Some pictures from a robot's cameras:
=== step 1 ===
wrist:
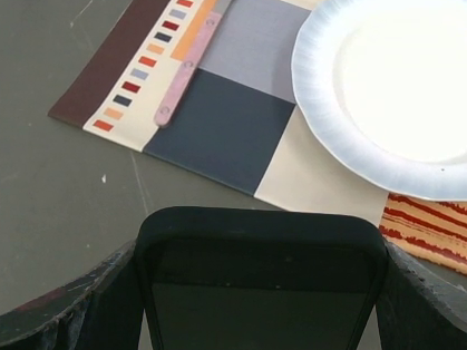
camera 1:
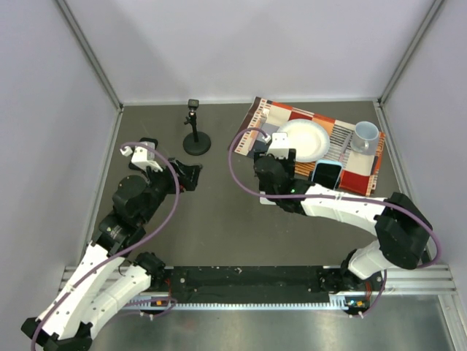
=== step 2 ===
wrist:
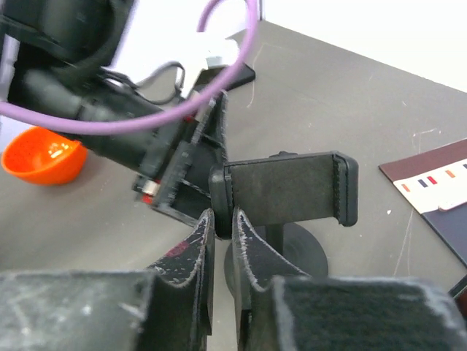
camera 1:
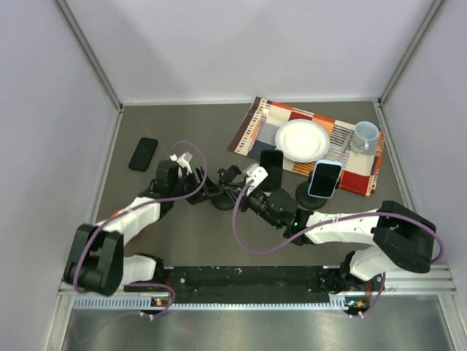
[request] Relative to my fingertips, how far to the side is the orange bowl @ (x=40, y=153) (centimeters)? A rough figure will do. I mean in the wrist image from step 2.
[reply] left: 29 centimetres
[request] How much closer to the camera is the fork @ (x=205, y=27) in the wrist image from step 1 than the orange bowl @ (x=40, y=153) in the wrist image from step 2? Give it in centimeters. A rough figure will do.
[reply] 6 centimetres
